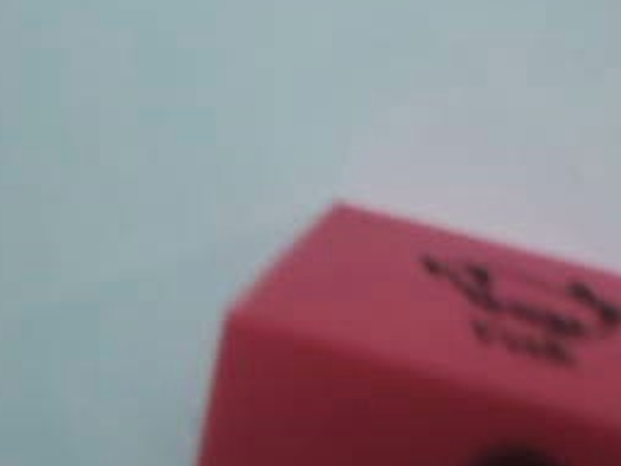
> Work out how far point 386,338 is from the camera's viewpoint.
100 mm.
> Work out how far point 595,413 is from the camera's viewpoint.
93 mm.
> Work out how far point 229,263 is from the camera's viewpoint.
151 mm.
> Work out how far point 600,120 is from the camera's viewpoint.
137 mm.
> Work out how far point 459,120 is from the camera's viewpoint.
141 mm.
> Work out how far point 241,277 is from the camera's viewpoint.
151 mm.
